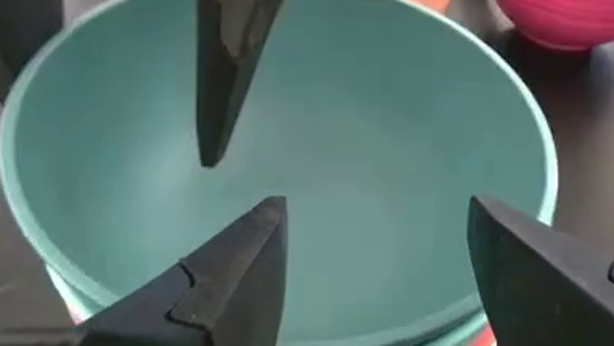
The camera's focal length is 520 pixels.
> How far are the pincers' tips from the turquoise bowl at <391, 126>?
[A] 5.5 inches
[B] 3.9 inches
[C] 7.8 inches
[B]
